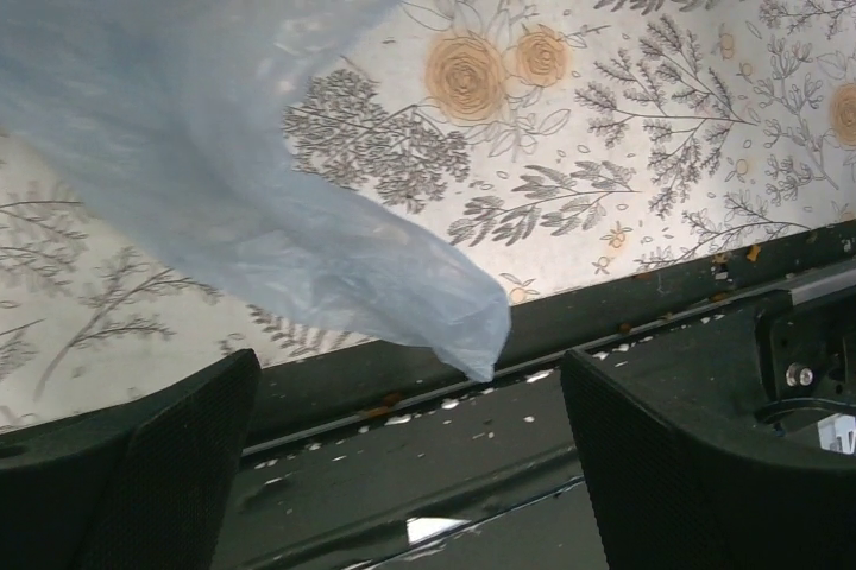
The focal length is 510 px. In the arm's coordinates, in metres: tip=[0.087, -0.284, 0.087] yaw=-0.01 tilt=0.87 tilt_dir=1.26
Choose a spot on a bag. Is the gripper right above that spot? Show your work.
Bag: at (144, 88)
Going straight down, the gripper lands at: (353, 325)
Gap right in the picture ~ -0.081 m
Gap up in the picture ~ 0.092 m
Picture right, in the arm's axes = (cos(yaw), sin(yaw)) = (cos(-0.01), sin(-0.01)) = (1.000, -0.010)
Picture up, in the arm's axes = (-sin(yaw), cos(yaw)) = (0.010, 1.000)
Move = gap right * picture right + gap up * picture up = -0.081 * (1.000, -0.010) + 0.092 * (0.010, 1.000) = (-0.080, 0.093) m
Goal = tip + move = (0.087, -0.284) + (-0.080, 0.093) = (0.007, -0.191) m
Length of the move = sqrt((-0.080)**2 + 0.093**2) = 0.123 m
Lined up (within 0.02 m)? 0.123 >= 0.02, so no
